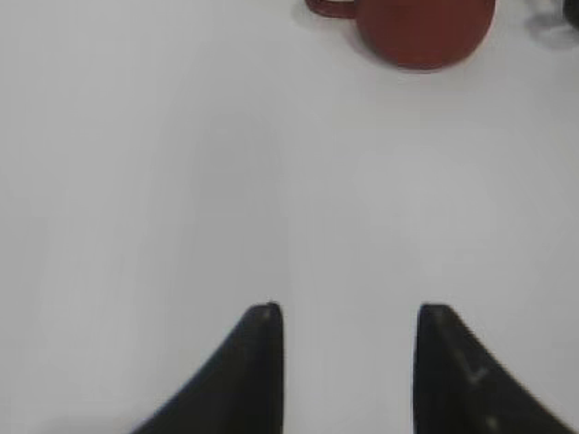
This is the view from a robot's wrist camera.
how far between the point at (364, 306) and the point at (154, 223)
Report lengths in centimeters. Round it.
The point at (364, 306) and the point at (154, 223) are 12 cm apart.
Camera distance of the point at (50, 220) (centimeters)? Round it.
The range from the camera to the point at (50, 220) is 37 cm.
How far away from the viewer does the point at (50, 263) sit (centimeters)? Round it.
Seen from the camera, the point at (50, 263) lies at a depth of 35 cm.
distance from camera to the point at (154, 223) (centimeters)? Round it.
The image puts the point at (154, 223) at a depth of 36 cm.
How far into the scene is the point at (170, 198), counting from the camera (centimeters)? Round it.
The depth of the point at (170, 198) is 37 cm.
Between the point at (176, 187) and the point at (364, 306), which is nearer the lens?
Of the point at (364, 306) and the point at (176, 187), the one in front from the camera's view is the point at (364, 306).
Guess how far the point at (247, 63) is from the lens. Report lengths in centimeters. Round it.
The camera is separated from the point at (247, 63) by 44 cm.
